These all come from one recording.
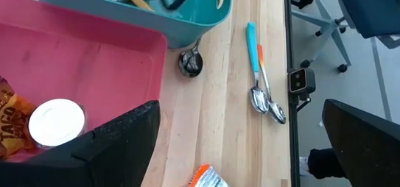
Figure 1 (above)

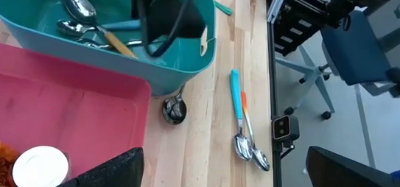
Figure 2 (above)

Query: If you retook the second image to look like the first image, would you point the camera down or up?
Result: down
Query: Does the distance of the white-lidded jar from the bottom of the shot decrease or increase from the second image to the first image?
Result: increase
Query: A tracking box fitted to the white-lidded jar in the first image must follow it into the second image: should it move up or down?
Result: down
